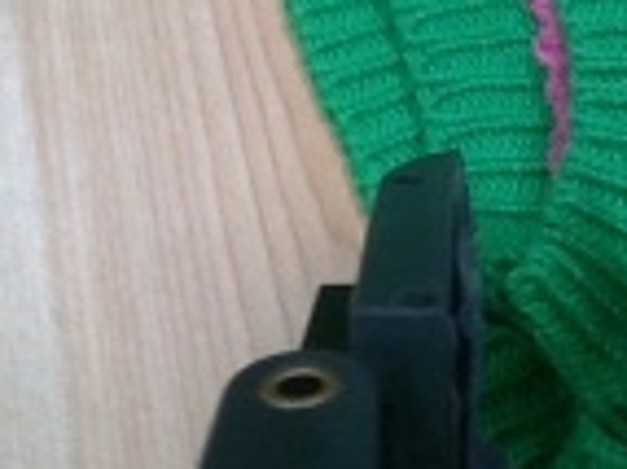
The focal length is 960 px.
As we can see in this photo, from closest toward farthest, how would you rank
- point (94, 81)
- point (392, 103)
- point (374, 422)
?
point (374, 422) < point (392, 103) < point (94, 81)

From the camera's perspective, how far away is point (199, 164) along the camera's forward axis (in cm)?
13.6

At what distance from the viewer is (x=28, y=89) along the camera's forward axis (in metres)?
0.14

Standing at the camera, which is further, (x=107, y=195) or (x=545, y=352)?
(x=107, y=195)

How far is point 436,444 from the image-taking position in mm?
74

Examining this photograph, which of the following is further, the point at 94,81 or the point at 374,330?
the point at 94,81

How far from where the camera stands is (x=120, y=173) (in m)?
0.14

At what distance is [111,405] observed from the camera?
125 mm

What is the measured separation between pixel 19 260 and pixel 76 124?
20 millimetres

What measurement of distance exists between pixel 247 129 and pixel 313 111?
1.0 cm

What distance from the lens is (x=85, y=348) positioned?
0.13m

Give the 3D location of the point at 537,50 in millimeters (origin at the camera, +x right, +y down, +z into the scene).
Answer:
(29, -24, 119)

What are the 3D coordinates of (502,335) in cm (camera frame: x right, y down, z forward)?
(2.0, 1.1, 9.9)

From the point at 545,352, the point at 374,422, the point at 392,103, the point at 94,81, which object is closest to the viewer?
the point at 374,422

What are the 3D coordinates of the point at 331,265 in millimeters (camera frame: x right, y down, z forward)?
(3, 4, 129)

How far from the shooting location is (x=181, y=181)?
0.443ft

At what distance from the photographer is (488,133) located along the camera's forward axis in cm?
11.3

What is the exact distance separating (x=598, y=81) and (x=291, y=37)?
4.9cm

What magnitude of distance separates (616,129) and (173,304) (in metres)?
0.06

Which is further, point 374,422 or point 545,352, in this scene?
point 545,352

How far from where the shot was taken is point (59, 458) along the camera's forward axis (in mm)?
124

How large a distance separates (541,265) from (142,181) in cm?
6.1
